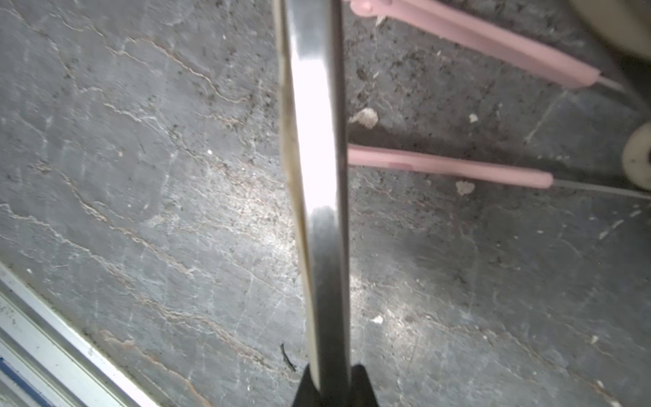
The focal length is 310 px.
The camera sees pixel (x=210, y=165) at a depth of 16 cm.
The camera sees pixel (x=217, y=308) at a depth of 17 cm.
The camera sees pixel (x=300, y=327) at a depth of 16 cm.
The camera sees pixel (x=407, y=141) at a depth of 13 cm.
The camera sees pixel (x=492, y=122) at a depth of 12 cm.
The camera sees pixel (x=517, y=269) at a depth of 13 cm.
